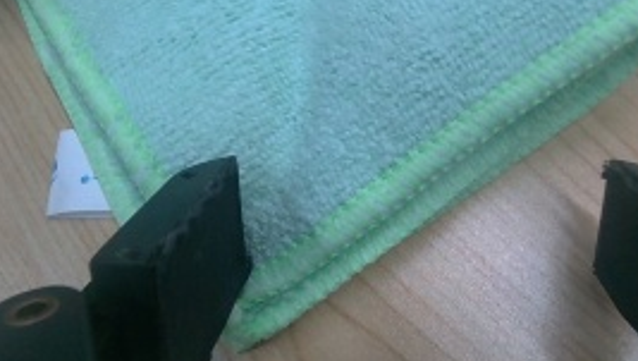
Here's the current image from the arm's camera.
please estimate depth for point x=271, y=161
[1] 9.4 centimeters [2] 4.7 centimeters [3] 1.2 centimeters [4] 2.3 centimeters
1

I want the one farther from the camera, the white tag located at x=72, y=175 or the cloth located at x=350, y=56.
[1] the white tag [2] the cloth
1

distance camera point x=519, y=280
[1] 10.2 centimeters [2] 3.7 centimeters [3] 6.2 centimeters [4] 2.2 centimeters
1

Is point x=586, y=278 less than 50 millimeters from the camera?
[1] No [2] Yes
1

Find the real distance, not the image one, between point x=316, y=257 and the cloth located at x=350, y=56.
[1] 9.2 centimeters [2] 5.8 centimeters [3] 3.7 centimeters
3

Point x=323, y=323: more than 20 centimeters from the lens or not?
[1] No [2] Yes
1

